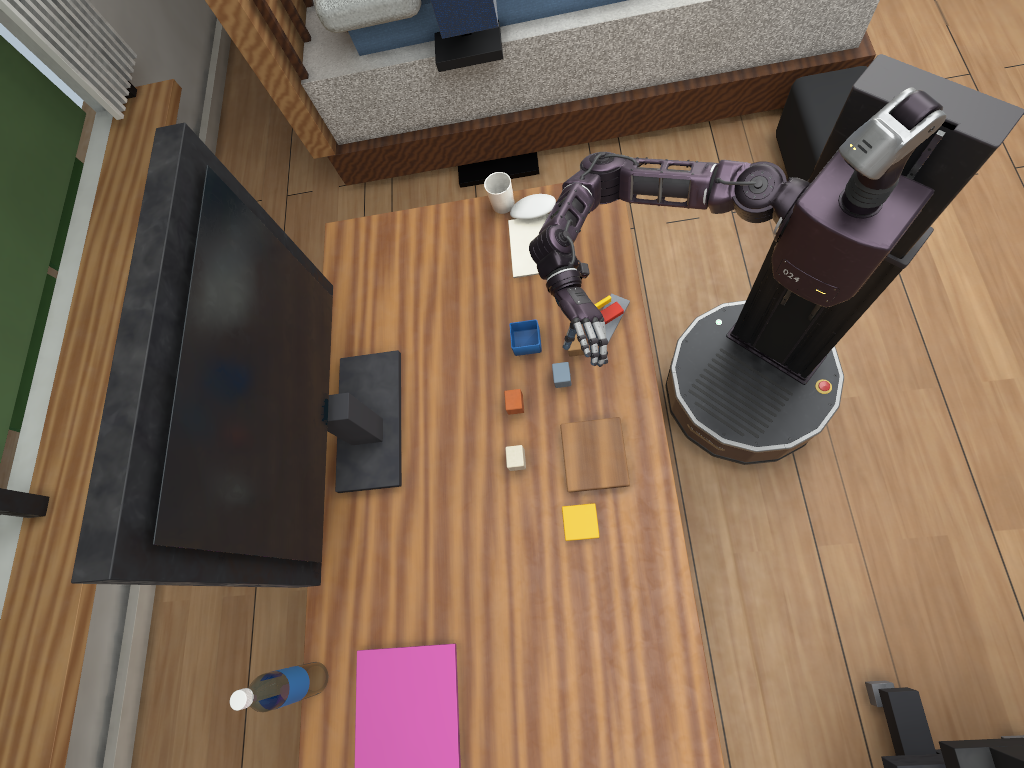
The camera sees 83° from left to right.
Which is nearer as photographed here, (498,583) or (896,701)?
(498,583)

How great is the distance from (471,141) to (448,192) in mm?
251

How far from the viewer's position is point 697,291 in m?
2.219

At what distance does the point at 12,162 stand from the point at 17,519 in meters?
1.240

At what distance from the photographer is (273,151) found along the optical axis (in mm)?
2839

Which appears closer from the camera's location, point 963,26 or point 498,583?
point 498,583

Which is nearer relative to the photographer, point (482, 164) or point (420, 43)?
point (420, 43)

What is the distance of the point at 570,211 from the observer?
108.9cm

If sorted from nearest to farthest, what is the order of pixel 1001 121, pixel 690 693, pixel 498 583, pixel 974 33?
pixel 1001 121 < pixel 690 693 < pixel 498 583 < pixel 974 33

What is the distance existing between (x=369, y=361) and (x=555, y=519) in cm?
61.9

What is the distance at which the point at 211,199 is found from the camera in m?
0.886

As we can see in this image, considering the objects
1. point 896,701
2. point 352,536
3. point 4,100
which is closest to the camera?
point 352,536

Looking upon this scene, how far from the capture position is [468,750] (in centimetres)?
116.1

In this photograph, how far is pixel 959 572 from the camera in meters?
1.763

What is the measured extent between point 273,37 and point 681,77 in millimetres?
1523

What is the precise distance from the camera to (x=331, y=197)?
267.8 centimetres

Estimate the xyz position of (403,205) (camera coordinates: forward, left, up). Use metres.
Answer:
(2.594, 0.490, 0.806)

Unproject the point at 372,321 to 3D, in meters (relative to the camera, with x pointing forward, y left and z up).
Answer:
(1.542, 0.375, 0.168)

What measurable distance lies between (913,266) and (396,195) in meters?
2.111

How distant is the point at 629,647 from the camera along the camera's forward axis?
3.861ft

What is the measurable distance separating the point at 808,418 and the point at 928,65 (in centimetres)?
177.9

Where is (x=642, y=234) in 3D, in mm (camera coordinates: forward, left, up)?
(2344, -533, 610)

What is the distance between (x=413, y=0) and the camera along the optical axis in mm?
1904
